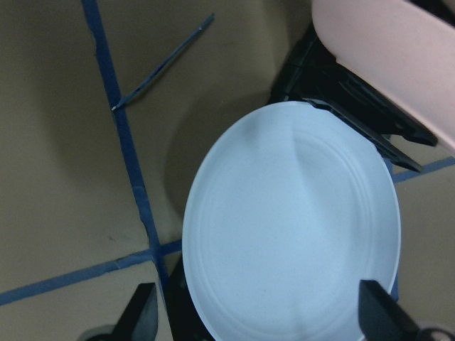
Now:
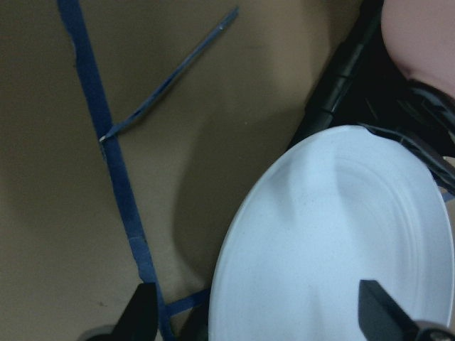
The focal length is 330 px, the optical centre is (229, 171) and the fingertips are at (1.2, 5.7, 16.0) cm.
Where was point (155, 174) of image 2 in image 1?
[153, 138]
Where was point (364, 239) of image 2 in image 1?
[320, 198]
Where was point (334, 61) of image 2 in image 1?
[292, 55]
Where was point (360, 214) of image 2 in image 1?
[316, 177]
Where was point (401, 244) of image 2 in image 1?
[355, 207]
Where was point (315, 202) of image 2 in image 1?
[276, 163]
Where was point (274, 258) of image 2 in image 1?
[238, 202]
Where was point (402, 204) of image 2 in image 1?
[355, 173]
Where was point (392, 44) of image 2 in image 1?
[320, 37]
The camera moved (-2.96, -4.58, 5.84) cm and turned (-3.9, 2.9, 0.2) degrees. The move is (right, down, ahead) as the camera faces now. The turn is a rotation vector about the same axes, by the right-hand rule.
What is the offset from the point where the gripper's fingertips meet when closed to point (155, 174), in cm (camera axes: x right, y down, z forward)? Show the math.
Same point in image 1: (153, 138)
Lens distortion: small
Without the rotation = (153, 138) rotated by (3.9, -2.9, -0.2) degrees = (134, 115)
Disparity in y = 115 - 174 = -59 px
Pixels from centre = 115 - 171 = -56 px
Depth = (focal length · move down - pixels from centre · move ahead) / disparity = (330 · (-4.58) - (-56) · 5.84) / (-59) = (-1511.4 - (-327.04)) / (-59) = -1184.36 / (-59) = 20.1 cm
Right of the camera = (x - centre x) · depth / focal length = (155 - 229) · 20.1 / 330 = -4.5 cm
Down from the camera = (y - centre y) · depth / focal length = (174 - 171) · 20.1 / 330 = 0.2 cm
From the fingertips = (right, down, depth) - fingertips = (-4.5, 0.2, 20.1) - (1.2, 5.7, 16.0) = (-5.7, -5.5, 4.1) cm
Between the fingers? no
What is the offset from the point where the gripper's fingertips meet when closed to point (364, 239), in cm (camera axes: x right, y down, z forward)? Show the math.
Same point in image 1: (320, 198)
Lens distortion: small
Without the rotation = (320, 198) rotated by (3.9, -2.9, -0.2) degrees = (302, 175)
Disparity in y = 175 - 239 = -64 px
Pixels from centre = 175 - 171 = 4 px
Depth = (focal length · move down - pixels from centre · move ahead) / disparity = (330 · (-4.58) - 4 · 5.84) / (-64) = (-1511.4 - 23.36) / (-64) = -1534.76 / (-64) = 24.0 cm
Right of the camera = (x - centre x) · depth / focal length = (364 - 229) · 24.0 / 330 = 9.8 cm
Down from the camera = (y - centre y) · depth / focal length = (239 - 171) · 24.0 / 330 = 4.9 cm
From the fingertips = (right, down, depth) - fingertips = (9.8, 4.9, 24.0) - (1.2, 5.7, 16.0) = (8.6, -0.8, 8.0) cm
Between the fingers? no
